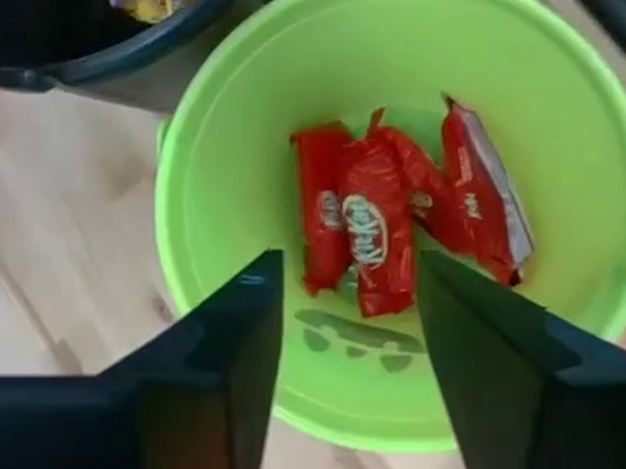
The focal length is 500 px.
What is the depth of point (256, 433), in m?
0.077
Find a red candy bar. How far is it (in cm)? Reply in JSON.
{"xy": [320, 141], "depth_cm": 24.1}
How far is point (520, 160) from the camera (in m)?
0.197
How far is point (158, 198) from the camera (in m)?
0.159
